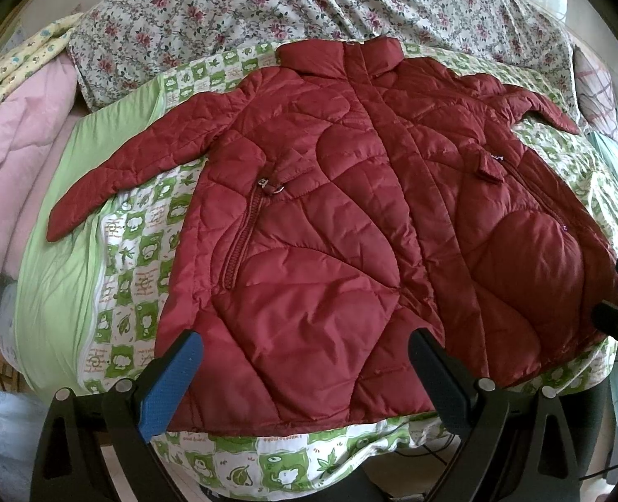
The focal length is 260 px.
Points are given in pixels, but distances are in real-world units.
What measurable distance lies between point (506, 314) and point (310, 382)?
7.05 inches

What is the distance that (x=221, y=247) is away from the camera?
0.236 metres

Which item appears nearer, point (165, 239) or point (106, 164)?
point (165, 239)

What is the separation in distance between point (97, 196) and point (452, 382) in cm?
48.5

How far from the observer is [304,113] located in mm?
323

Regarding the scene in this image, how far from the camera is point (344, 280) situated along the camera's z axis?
215 millimetres

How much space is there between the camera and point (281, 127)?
30.7 centimetres

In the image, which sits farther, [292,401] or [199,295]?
[199,295]

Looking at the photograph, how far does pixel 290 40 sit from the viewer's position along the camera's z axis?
0.447 metres

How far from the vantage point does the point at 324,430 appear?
17.3 cm

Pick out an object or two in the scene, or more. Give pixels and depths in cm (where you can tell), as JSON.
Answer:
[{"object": "red jacket", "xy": [351, 236], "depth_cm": 23.5}, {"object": "green sheet", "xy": [56, 277]}]

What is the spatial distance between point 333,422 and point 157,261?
10.23 inches

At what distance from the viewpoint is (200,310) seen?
193 mm

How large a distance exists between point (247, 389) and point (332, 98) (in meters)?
0.395

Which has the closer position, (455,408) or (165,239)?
(455,408)

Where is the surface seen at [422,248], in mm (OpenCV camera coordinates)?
(110, -3, 230)

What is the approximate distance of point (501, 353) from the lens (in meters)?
0.160

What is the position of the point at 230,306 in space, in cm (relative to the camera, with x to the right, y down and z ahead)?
(-6.2, 4.3, 19.0)
